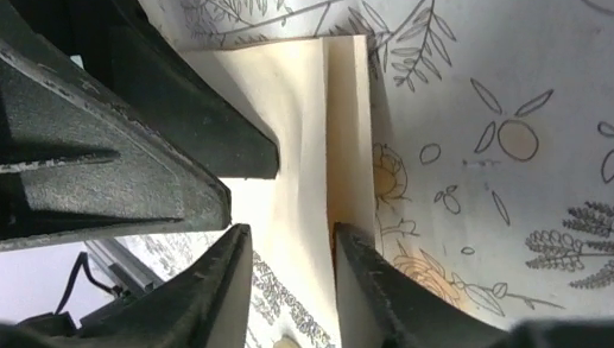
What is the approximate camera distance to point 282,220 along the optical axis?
204 mm

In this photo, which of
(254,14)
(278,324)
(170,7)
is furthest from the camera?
(278,324)

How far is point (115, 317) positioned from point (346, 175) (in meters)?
0.088

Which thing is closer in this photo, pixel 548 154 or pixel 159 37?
pixel 548 154

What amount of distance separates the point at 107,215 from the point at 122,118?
3.2 centimetres

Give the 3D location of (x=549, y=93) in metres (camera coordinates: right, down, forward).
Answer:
(0.046, -0.016, 0.099)

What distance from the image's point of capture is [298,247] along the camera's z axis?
20.0cm

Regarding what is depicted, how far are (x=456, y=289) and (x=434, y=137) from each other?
0.046m

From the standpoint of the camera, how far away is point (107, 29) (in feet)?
0.626

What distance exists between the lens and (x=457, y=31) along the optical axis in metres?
0.109

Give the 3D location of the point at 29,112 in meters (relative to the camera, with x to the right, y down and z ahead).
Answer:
(-0.081, -0.018, 0.147)

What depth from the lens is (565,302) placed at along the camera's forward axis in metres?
0.116

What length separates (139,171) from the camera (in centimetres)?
14.6

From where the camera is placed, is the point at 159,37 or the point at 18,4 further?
the point at 159,37

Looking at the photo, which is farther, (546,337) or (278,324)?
(278,324)

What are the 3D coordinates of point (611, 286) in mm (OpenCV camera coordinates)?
(62, 23, 106)

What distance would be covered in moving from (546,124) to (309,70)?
0.072 meters

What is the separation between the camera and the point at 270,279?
0.824 feet

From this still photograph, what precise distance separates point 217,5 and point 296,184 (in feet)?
0.230

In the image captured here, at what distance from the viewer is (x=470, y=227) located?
0.130 m

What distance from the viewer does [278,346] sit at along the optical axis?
0.261 m

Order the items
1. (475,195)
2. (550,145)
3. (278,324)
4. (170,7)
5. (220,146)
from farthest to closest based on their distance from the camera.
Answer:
(278,324)
(170,7)
(220,146)
(475,195)
(550,145)
